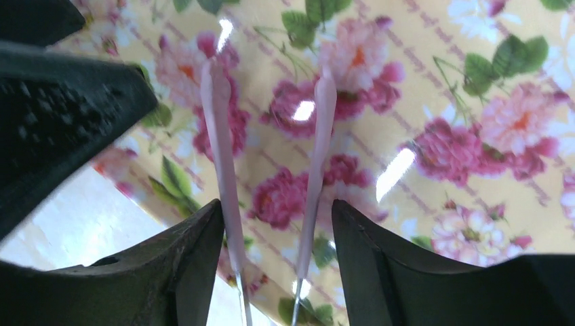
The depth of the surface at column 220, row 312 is 18.7cm.
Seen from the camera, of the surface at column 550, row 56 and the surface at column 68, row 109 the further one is the surface at column 550, row 56.
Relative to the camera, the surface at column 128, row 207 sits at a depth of 17.7cm.
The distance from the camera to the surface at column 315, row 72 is 13.9cm.
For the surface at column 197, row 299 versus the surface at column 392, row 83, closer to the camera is the surface at column 197, row 299.
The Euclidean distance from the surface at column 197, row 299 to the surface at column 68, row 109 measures 7.5cm.
